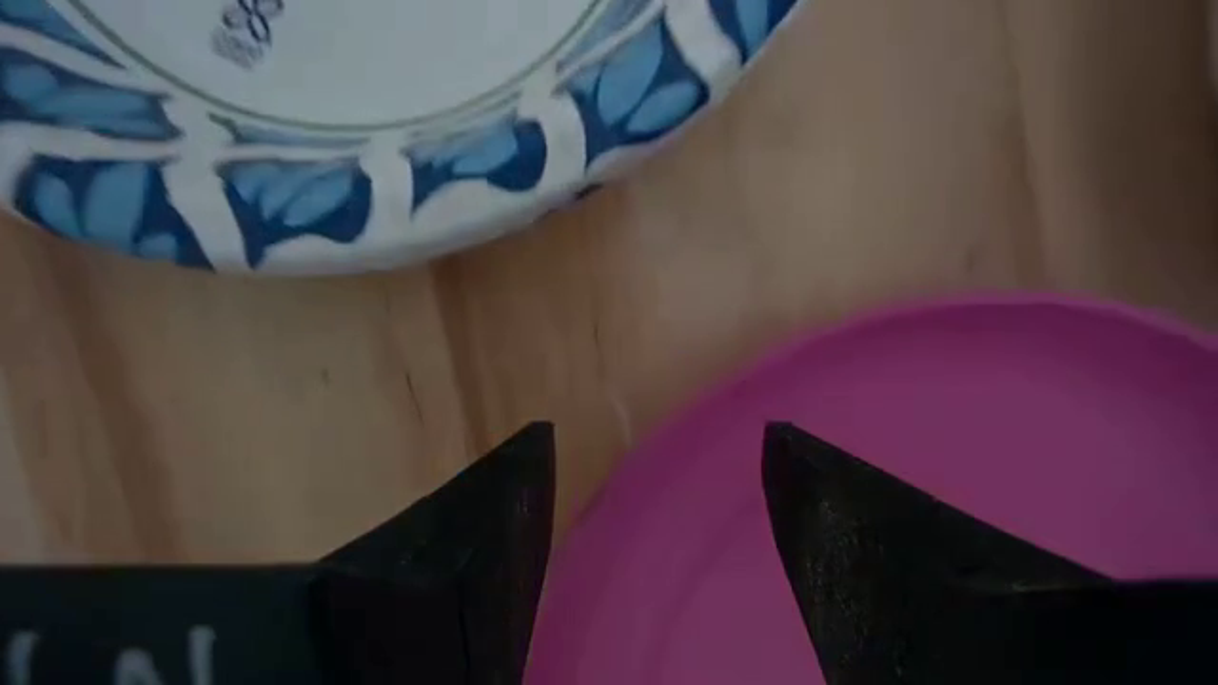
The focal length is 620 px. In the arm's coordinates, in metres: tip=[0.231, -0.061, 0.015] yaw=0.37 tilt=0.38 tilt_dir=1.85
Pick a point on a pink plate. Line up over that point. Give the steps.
Pink plate: pixel (952, 474)
Going straight down, the gripper lands at: (654, 437)
Error right in the image ≈ 0.070 m
Error up in the image ≈ -0.010 m
Image right, in the arm's axes = (cos(yaw), sin(yaw)) = (cos(0.37), sin(0.37)) = (0.932, 0.362)
Image up, in the arm's axes = (-sin(yaw), cos(yaw)) = (-0.362, 0.932)
Move = error right × image right + error up × image up = 0.070 × (0.932, 0.362) + (-0.010) × (-0.362, 0.932) = (0.069, 0.016) m
Goal = tip + move = (0.231, -0.061) + (0.069, 0.016) = (0.300, -0.045) m
Distance to move = √(0.069² + 0.016²) = 0.071 m
Lined up before moving (within 0.02 m)? 0.071 ≥ 0.02, so no
